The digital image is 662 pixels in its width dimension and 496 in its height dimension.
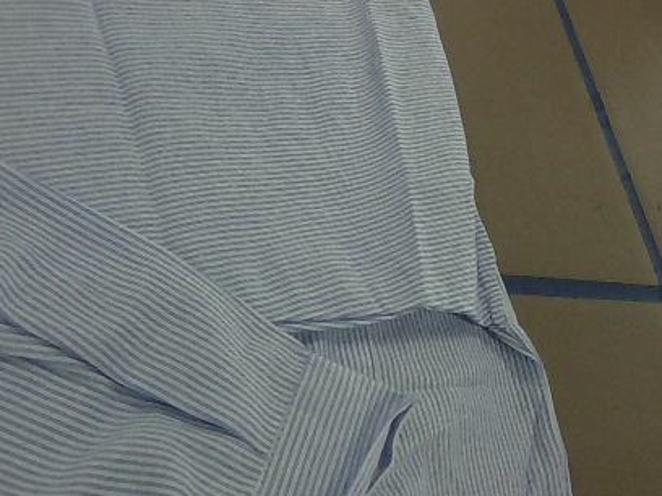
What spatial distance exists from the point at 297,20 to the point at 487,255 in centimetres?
14.3

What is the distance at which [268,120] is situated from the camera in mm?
326

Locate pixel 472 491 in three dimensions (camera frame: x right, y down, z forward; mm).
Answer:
(54, 94, 286)

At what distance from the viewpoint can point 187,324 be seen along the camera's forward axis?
0.845ft

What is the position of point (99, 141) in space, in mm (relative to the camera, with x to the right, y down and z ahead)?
(-84, -38, 276)

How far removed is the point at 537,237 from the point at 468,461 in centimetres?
13.5

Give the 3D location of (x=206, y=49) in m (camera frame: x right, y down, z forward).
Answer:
(-0.053, -0.084, 0.325)

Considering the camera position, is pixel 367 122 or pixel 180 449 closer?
pixel 180 449

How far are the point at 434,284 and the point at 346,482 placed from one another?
0.325 feet

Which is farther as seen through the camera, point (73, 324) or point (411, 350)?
point (411, 350)

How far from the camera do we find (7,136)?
0.852ft

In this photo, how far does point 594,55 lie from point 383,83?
19.5 cm

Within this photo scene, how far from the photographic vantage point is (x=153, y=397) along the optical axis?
239 millimetres

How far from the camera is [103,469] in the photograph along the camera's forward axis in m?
0.220

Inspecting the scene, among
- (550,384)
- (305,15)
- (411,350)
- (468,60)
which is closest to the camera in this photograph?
(411,350)

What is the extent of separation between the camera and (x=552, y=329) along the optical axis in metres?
0.353

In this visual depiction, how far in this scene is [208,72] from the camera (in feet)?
1.049

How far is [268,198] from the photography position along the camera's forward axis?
11.96 inches

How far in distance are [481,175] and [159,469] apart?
0.222m

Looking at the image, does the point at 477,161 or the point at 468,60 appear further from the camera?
the point at 468,60

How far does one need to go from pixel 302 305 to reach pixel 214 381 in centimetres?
4.9

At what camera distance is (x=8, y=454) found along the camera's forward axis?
210 millimetres

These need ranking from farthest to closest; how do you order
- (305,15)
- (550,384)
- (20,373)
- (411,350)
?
(305,15), (550,384), (411,350), (20,373)
